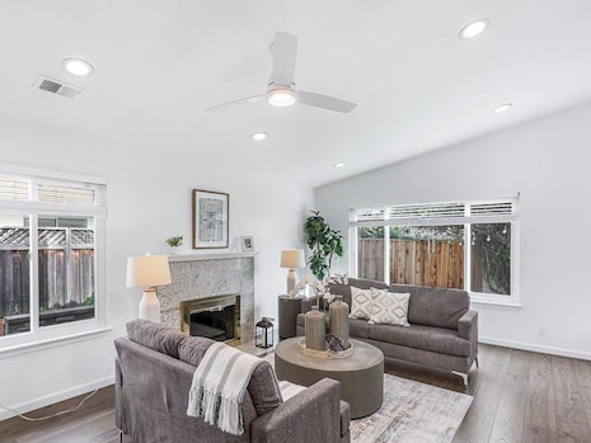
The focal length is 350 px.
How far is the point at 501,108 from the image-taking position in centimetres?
418

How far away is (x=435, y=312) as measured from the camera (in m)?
4.09

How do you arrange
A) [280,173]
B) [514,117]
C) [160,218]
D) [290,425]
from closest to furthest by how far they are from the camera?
1. [290,425]
2. [160,218]
3. [514,117]
4. [280,173]

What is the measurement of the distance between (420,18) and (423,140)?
8.75 ft

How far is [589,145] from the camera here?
4530 millimetres

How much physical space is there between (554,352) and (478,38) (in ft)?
13.1

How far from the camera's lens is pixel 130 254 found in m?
3.46

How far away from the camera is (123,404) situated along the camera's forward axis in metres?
2.24

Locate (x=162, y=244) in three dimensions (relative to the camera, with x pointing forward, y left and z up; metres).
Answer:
(3.79, 1.53, -0.27)

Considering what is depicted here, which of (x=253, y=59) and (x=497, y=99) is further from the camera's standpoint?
(x=497, y=99)

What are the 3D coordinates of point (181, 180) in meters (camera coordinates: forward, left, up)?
(4.06, 1.39, 0.48)

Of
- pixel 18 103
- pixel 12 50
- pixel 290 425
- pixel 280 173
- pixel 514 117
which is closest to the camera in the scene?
pixel 290 425

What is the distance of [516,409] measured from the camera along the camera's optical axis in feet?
10.1

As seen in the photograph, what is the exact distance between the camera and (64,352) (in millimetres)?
2918

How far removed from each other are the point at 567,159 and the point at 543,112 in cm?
65

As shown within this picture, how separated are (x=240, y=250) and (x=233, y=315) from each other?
914 mm

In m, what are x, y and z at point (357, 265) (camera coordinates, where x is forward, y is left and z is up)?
(6.27, -1.07, -0.81)

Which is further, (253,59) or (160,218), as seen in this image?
(160,218)

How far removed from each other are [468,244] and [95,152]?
4.98 metres

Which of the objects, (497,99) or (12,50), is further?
(497,99)

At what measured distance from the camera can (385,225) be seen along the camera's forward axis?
5921 millimetres

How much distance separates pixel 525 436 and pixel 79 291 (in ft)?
13.0

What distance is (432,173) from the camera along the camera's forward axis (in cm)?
546
